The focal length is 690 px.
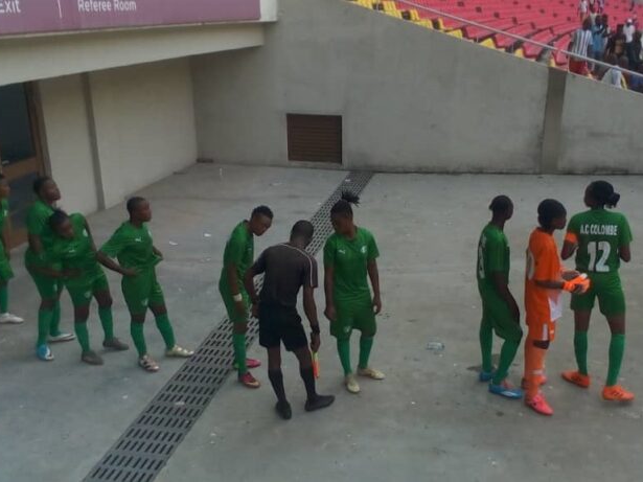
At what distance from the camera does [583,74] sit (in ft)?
37.6

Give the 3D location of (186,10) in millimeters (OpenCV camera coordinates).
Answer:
(-1729, -2953, 8873)

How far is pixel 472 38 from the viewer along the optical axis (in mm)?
12735

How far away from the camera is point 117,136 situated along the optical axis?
33.1 feet

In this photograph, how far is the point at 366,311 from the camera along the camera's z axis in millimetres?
4793

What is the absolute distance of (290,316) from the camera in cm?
446

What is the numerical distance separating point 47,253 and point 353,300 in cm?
239

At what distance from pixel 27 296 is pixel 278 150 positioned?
6.12m

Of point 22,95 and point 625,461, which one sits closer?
point 625,461

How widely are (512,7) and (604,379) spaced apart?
15420 mm

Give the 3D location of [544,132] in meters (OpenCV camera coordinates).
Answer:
(3.57, -1.74, 10.87)

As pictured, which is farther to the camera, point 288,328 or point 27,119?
point 27,119

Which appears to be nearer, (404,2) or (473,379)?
(473,379)

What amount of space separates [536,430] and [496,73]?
7507mm

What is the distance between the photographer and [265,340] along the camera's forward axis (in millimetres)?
4555

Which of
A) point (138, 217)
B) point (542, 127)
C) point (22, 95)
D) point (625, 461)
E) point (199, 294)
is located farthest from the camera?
point (542, 127)

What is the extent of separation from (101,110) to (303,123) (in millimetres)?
3609

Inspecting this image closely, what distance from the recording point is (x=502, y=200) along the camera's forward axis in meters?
4.46

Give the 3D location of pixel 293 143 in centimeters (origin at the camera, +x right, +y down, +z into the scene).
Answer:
(-50, -172, 1215)

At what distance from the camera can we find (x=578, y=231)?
4581mm

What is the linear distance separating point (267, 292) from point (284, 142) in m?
8.00

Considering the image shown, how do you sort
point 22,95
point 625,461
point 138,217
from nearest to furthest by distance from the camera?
point 625,461, point 138,217, point 22,95

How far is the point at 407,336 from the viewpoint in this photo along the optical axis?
5.93 m
